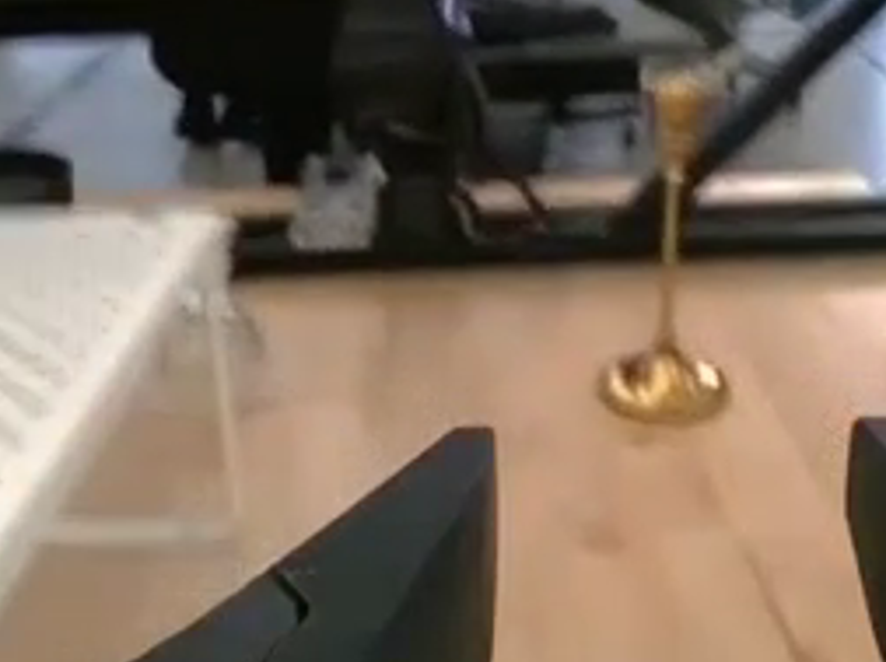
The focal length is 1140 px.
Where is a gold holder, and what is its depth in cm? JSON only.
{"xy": [663, 387], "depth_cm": 56.9}
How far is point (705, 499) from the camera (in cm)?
49.3
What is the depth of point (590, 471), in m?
0.514
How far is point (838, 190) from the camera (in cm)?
82.7
